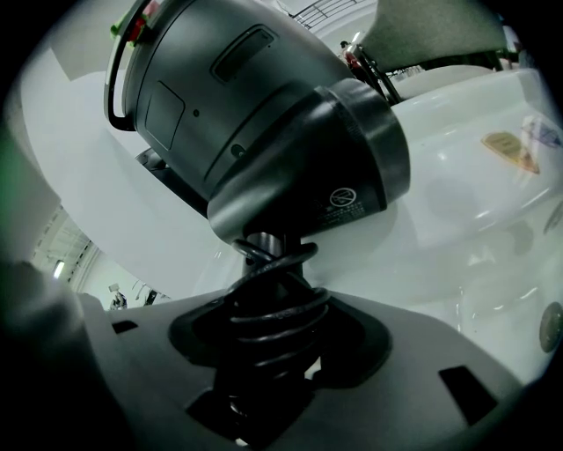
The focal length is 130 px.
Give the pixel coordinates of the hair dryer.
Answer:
(265, 133)

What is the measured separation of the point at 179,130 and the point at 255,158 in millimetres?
336

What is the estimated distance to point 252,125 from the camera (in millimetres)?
212

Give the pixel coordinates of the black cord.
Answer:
(274, 304)

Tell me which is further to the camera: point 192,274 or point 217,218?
point 192,274

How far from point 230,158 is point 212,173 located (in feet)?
0.261

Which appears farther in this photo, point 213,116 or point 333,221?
point 213,116

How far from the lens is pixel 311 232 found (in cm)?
9.7

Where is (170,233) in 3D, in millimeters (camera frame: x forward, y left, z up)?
(295, 298, -28)

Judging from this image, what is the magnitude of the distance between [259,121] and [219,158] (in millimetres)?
132

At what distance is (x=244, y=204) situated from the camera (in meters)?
0.091

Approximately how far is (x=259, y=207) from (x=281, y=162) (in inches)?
1.29

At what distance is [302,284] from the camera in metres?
0.084

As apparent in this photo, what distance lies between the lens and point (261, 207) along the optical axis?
0.086 meters

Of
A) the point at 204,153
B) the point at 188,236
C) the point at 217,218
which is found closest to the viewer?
the point at 217,218

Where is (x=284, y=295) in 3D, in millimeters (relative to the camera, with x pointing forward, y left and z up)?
(84, -2, -49)

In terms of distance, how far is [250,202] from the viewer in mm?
88

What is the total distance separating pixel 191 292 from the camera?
0.962 ft

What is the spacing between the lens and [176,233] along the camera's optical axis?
308 millimetres
